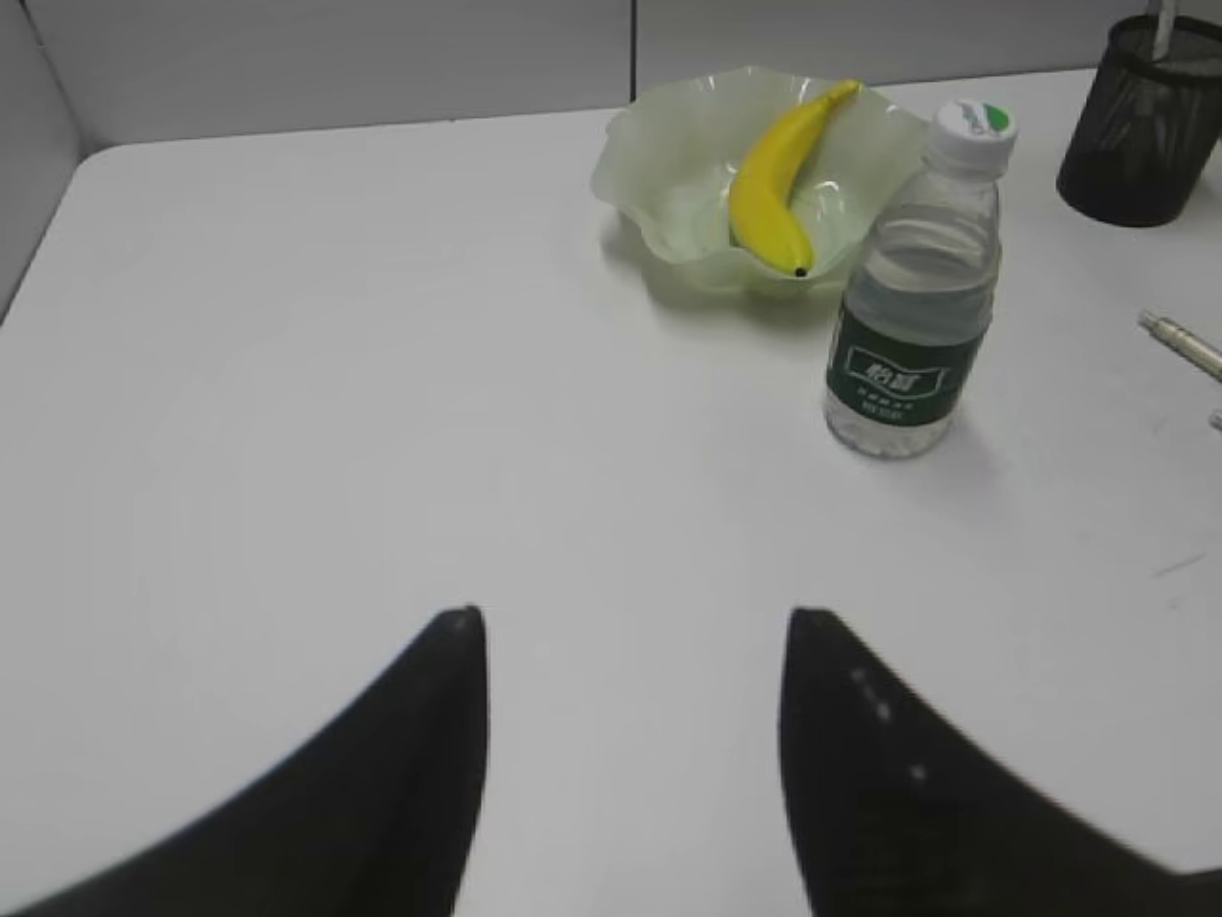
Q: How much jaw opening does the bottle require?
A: about 5.9 cm
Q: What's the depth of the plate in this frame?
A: about 60.5 cm
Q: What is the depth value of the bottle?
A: about 39.9 cm
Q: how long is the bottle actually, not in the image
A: about 17.1 cm
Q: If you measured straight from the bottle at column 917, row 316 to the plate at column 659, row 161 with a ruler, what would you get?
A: about 26.0 cm
